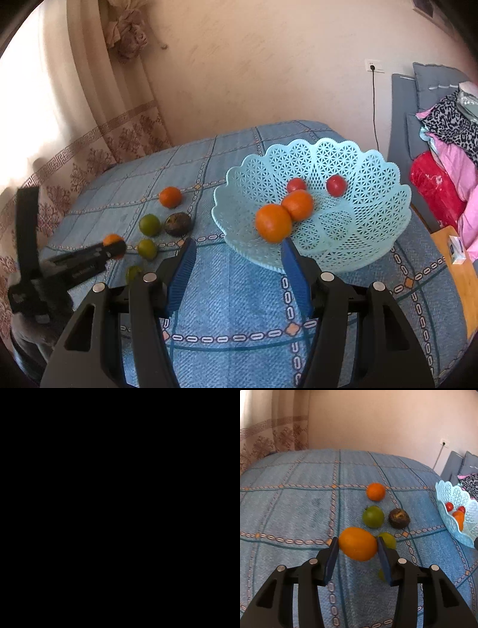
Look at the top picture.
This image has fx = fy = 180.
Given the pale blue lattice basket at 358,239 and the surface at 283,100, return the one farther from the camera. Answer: the surface at 283,100
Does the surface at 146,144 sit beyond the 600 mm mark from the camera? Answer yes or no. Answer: yes
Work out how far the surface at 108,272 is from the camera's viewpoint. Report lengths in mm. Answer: 216 mm
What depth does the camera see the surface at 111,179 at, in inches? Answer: 19.2 in
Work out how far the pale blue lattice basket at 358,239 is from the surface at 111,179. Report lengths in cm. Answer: 63.1 cm
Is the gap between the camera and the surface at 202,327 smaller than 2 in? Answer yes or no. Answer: no
